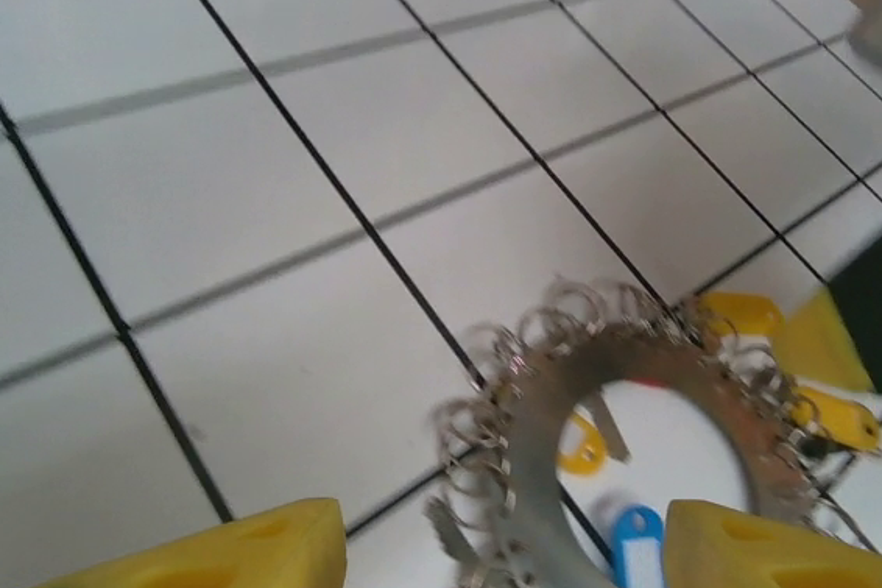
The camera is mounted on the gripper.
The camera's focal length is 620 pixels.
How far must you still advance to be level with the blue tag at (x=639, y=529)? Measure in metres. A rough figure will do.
0.09 metres

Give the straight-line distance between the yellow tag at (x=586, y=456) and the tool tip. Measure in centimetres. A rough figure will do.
15 centimetres

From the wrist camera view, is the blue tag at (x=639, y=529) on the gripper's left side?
nope

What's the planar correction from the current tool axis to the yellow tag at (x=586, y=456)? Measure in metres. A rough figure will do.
right by 0.03 metres and down by 0.09 metres

